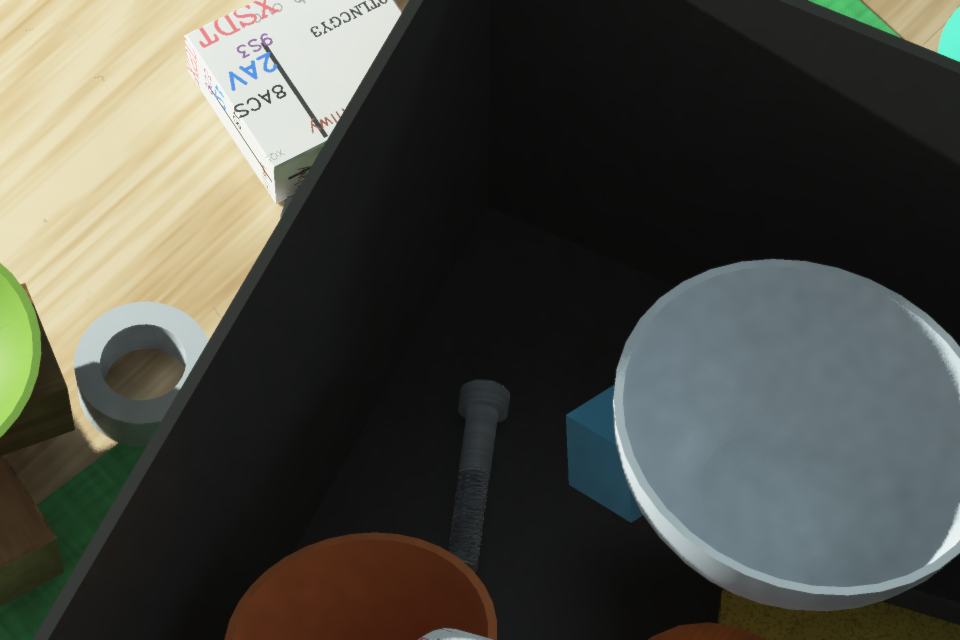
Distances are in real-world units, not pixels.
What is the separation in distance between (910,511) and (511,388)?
0.218 metres

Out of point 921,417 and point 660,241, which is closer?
point 921,417

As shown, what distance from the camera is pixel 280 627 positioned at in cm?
142.2

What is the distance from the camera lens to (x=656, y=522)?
1.349 meters

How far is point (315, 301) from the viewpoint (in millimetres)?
1424

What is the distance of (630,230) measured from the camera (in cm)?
157.5

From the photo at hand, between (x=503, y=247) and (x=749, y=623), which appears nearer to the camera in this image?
(x=749, y=623)

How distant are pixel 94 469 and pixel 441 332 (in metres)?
0.140

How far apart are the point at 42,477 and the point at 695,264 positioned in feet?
0.839

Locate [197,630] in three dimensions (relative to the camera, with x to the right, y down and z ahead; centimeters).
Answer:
(-9.8, 10.7, 145.4)

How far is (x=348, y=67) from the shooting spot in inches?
63.52

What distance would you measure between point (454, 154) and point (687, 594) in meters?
0.181

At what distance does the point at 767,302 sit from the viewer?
141.6 cm

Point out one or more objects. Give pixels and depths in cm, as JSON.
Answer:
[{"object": "bolt", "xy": [475, 464], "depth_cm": 154.1}, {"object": "bowl", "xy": [794, 433], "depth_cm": 142.5}]

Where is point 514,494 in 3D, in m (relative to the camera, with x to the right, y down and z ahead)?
(0.013, 0.064, 1.552)

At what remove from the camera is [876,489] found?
141.6 centimetres

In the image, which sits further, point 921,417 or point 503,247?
point 503,247

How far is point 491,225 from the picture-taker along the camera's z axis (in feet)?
5.272
